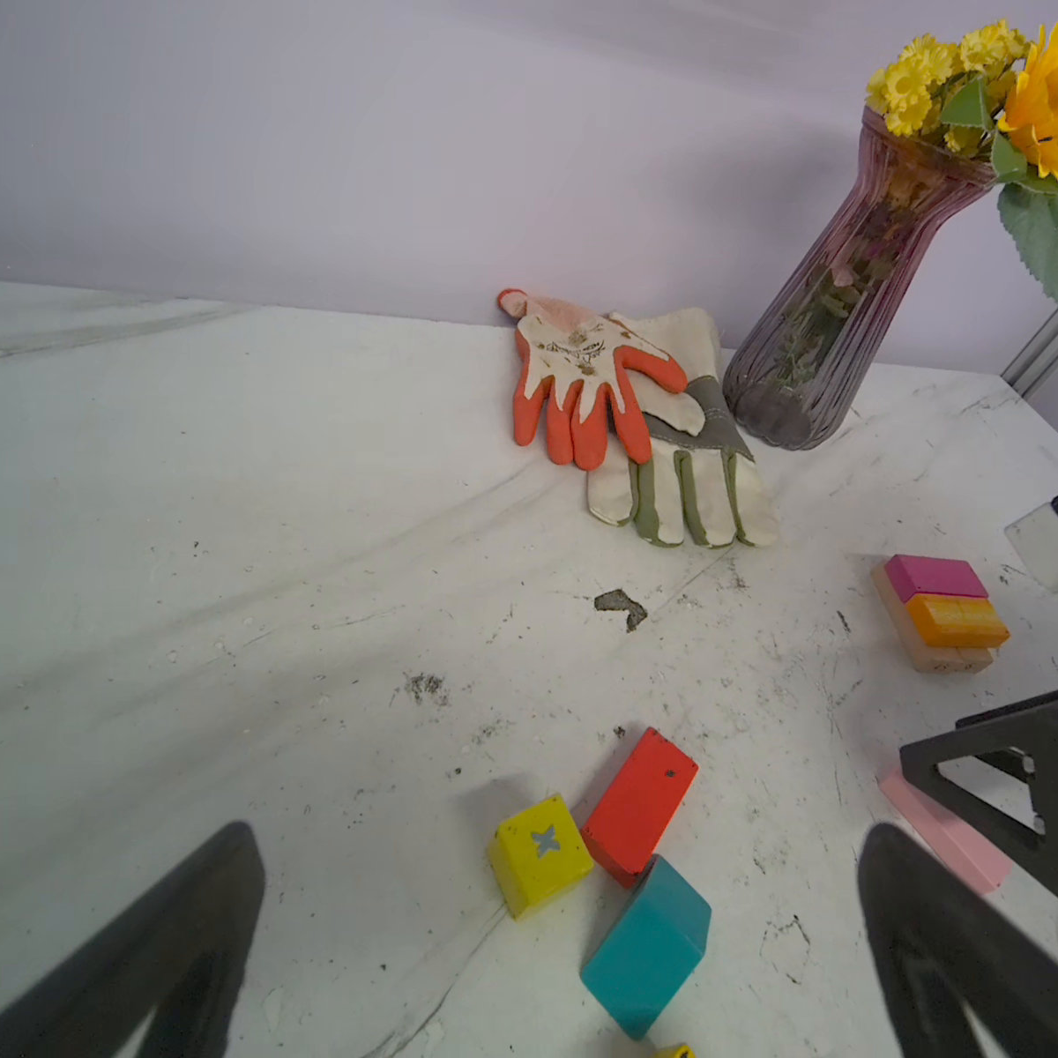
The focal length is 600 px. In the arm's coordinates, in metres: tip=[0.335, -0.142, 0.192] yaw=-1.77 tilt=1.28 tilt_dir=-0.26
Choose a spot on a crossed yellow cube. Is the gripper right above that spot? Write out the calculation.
Crossed yellow cube: at (539, 852)
Going straight down, the gripper lands at: (448, 1046)
Offset right in the image ≈ 0.024 m
Offset up in the image ≈ 0.051 m
Image right, in the arm's axes = (cos(yaw), sin(yaw)) = (cos(-1.77), sin(-1.77)) = (-0.198, -0.980)
Image up, in the arm's axes = (-sin(yaw), cos(yaw)) = (0.980, -0.198)
Move = offset right × image right + offset up × image up = 0.024 × (-0.198, -0.980) + 0.051 × (0.980, -0.198) = (0.045, -0.034) m
New position = tip + move = (0.335, -0.142) + (0.045, -0.034) = (0.380, -0.176) m
Distance to move = √(0.045² + (-0.034)²) = 0.056 m
Lined up (within 0.02 m)? 0.056 ≥ 0.02, so no
